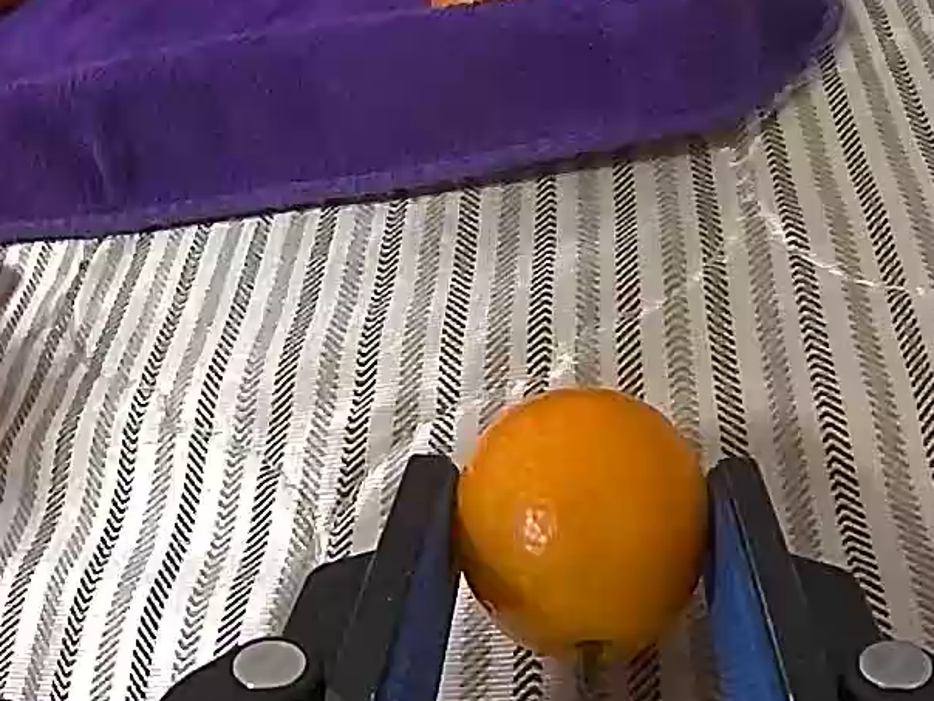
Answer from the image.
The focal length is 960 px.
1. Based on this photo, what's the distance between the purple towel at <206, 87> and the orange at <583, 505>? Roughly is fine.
129 millimeters.
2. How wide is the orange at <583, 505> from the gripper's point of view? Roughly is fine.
29 millimeters.
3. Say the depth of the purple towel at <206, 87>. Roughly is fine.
185 millimeters.
